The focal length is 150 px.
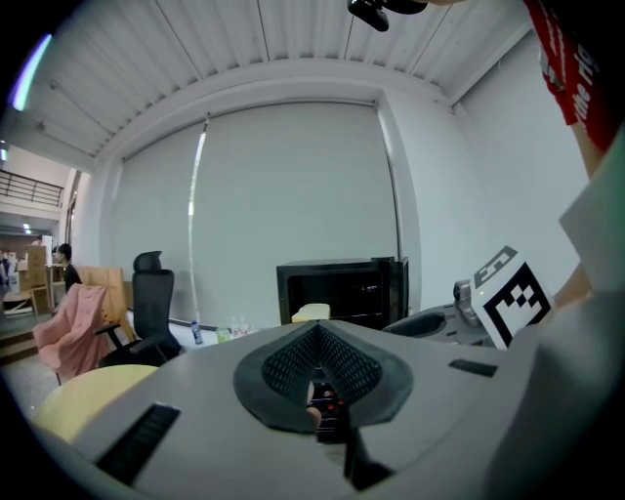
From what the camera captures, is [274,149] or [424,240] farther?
[274,149]

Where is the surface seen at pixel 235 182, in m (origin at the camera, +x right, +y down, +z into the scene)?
(-0.649, -0.538, 1.071)

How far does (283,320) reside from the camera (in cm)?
46.6

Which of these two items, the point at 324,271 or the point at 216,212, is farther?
the point at 216,212

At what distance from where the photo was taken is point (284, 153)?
1084 millimetres

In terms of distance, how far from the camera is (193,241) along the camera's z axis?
3.467ft

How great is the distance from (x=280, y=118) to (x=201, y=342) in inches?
80.44

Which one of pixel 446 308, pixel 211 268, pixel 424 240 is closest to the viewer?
pixel 446 308

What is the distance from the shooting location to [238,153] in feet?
3.521

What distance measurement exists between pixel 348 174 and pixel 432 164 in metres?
0.700

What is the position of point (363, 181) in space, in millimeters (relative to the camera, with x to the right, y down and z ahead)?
(388, -536, 1101)

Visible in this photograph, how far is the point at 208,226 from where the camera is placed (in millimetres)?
1062

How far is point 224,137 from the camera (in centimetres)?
107.0

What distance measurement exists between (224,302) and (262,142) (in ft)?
4.553

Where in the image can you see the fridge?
(342, 289)

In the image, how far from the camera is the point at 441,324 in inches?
5.06

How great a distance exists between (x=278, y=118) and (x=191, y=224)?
1226 mm

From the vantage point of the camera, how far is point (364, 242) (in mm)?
1094
